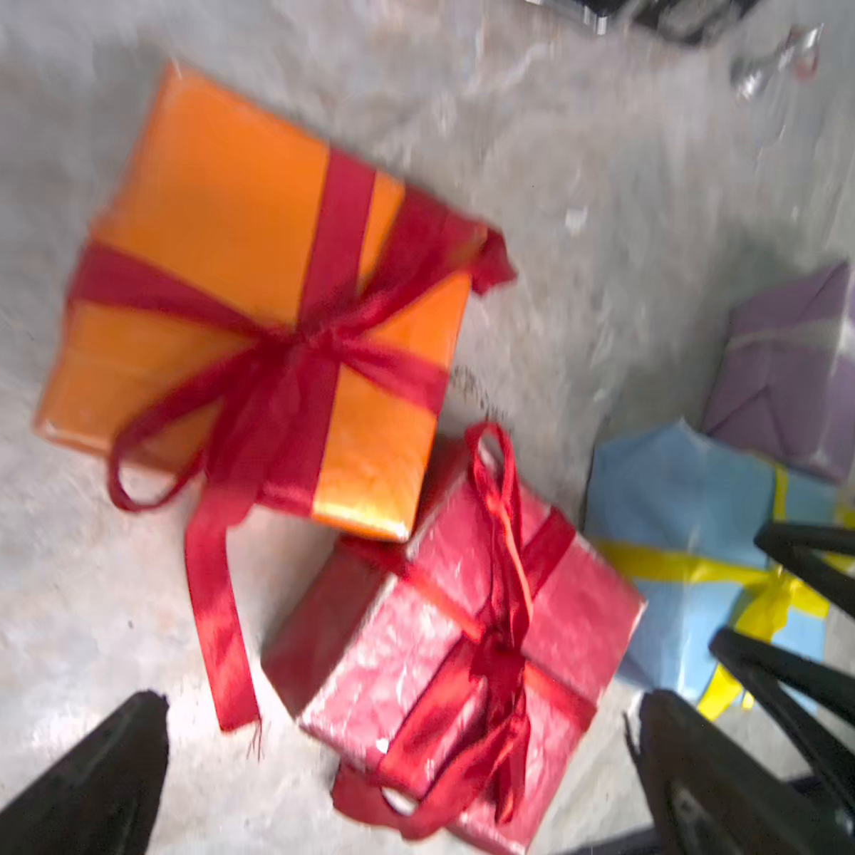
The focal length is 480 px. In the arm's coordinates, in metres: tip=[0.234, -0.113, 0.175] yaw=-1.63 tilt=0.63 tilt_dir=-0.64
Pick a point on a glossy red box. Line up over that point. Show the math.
Glossy red box: pixel (362, 652)
Spot straight below the gripper: (280, 552)
Gap right in the picture ≈ 0.023 m
Gap up in the picture ≈ -0.026 m
Picture right, in the arm's axes = (cos(yaw), sin(yaw)) = (cos(-1.63), sin(-1.63)) = (-0.059, -0.998)
Picture up, in the arm's axes = (-sin(yaw), cos(yaw)) = (0.998, -0.059)
Move = gap right × picture right + gap up × picture up = 0.023 × (-0.059, -0.998) + (-0.026) × (0.998, -0.059) = (-0.027, -0.021) m
New position = tip + move = (0.234, -0.113) + (-0.027, -0.021) = (0.207, -0.134) m
Length of the move = √((-0.027)² + (-0.021)²) = 0.034 m
Lined up before the move (within 0.02 m)? 0.034 ≥ 0.02, so no
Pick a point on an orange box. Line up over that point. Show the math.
Orange box: pixel (229, 243)
Spot straight below the gripper: (280, 552)
Gap right in the picture ≈ -0.030 m
Gap up in the picture ≈ 0.119 m
Picture right, in the arm's axes = (cos(yaw), sin(yaw)) = (cos(-1.63), sin(-1.63)) = (-0.059, -0.998)
Picture up, in the arm's axes = (-sin(yaw), cos(yaw)) = (0.998, -0.059)
Move = gap right × picture right + gap up × picture up = -0.030 × (-0.059, -0.998) + 0.119 × (0.998, -0.059) = (0.121, 0.023) m
New position = tip + move = (0.234, -0.113) + (0.121, 0.023) = (0.355, -0.090) m
Length of the move = √(0.121² + 0.023²) = 0.123 m
Lined up before the move (within 0.02 m)? 0.123 ≥ 0.02, so no
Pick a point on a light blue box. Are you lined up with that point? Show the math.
Light blue box: pixel (681, 512)
Spot straight below the gripper: (280, 552)
Gap right in the picture ≈ 0.203 m
Gap up in the picture ≈ 0.019 m
Picture right, in the arm's axes = (cos(yaw), sin(yaw)) = (cos(-1.63), sin(-1.63)) = (-0.059, -0.998)
Picture up, in the arm's axes = (-sin(yaw), cos(yaw)) = (0.998, -0.059)
Move = gap right × picture right + gap up × picture up = 0.203 × (-0.059, -0.998) + 0.019 × (0.998, -0.059) = (0.007, -0.204) m
New position = tip + move = (0.234, -0.113) + (0.007, -0.204) = (0.241, -0.317) m
Length of the move = √(0.007² + (-0.204)²) = 0.204 m
Lined up (within 0.02 m)? 0.204 ≥ 0.02, so no
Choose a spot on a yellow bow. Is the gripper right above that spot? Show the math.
Yellow bow: pixel (774, 593)
Spot straight below the gripper: (280, 552)
Gap right in the picture ≈ 0.255 m
Gap up in the picture ≈ -0.024 m
Picture right, in the arm's axes = (cos(yaw), sin(yaw)) = (cos(-1.63), sin(-1.63)) = (-0.059, -0.998)
Picture up, in the arm's axes = (-sin(yaw), cos(yaw)) = (0.998, -0.059)
Move = gap right × picture right + gap up × picture up = 0.255 × (-0.059, -0.998) + (-0.024) × (0.998, -0.059) = (-0.039, -0.253) m
New position = tip + move = (0.234, -0.113) + (-0.039, -0.253) = (0.195, -0.366) m
Length of the move = √((-0.039)² + (-0.253)²) = 0.256 m
Lined up (within 0.02 m)? 0.256 ≥ 0.02, so no
